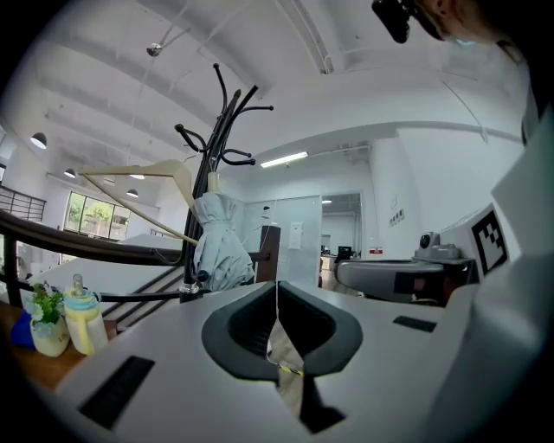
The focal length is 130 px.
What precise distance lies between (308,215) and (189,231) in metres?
3.00

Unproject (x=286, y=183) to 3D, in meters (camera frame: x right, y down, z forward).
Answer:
(0.320, -0.960, 3.485)

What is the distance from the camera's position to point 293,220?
3.28m

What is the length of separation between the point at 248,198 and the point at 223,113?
148.51 inches

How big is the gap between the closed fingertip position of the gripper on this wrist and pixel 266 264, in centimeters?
115.6

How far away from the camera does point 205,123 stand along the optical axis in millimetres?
2471

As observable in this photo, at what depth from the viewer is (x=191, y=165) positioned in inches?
115.72

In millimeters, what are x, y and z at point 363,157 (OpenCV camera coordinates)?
(2063, -1438, 2570)

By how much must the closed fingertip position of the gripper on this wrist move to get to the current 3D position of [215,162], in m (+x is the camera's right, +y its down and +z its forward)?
(-0.183, -0.220, 0.235)

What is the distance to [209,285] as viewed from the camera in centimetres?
22.0

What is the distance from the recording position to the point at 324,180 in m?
3.00

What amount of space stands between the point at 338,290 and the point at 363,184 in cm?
277.3

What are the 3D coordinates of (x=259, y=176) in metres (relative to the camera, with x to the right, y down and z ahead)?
(-0.505, -1.336, 4.017)

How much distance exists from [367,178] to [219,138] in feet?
10.41

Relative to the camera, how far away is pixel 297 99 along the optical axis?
1419 mm

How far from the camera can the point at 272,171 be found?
12.457 feet

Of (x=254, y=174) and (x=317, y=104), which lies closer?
(x=317, y=104)

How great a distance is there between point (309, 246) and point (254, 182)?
254.7 cm

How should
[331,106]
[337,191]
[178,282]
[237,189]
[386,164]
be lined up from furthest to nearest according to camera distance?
[237,189] > [337,191] > [178,282] > [386,164] > [331,106]

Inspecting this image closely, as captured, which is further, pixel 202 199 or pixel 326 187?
pixel 326 187

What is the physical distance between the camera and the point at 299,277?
2.91m

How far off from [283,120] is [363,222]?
238.8cm

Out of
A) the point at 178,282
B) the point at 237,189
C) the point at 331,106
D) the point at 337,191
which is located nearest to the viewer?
the point at 331,106

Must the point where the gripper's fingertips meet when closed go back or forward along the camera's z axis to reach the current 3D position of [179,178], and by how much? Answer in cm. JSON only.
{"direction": "forward", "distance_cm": 15.1}

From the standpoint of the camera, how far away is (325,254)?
5097 millimetres

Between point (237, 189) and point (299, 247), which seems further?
point (237, 189)

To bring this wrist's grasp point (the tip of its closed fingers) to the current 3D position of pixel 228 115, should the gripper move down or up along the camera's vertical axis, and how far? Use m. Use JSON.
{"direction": "up", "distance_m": 0.428}
